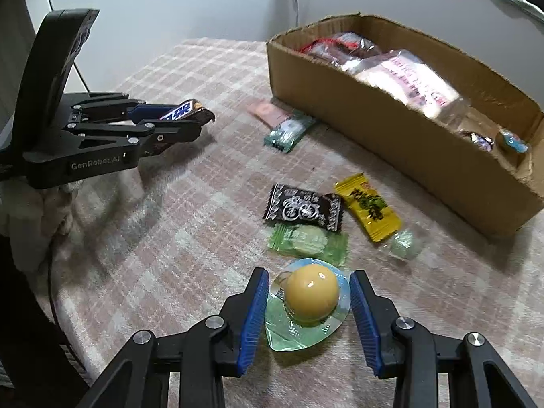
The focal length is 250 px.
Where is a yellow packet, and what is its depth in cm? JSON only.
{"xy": [367, 210], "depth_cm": 15.8}
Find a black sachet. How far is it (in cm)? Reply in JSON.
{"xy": [302, 210], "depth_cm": 15.7}
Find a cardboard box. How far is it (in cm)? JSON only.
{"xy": [385, 135], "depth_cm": 16.4}
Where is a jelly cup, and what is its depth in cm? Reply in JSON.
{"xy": [309, 304], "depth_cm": 10.2}
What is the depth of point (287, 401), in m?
0.11
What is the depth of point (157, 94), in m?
0.26
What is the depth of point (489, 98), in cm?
20.1
